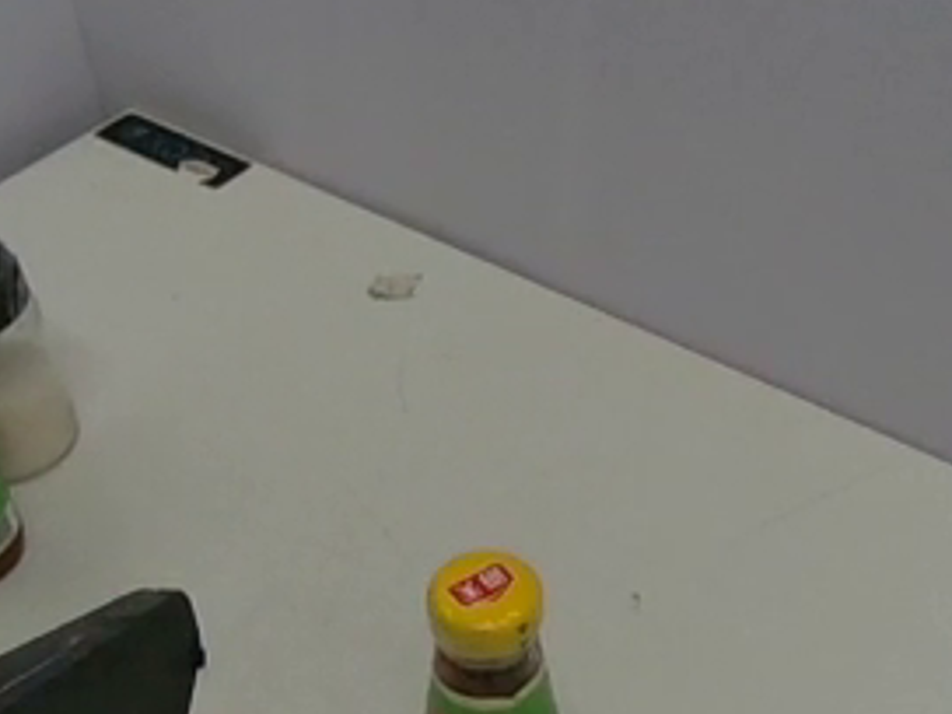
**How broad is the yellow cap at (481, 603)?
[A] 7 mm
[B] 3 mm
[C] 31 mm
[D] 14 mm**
[C]

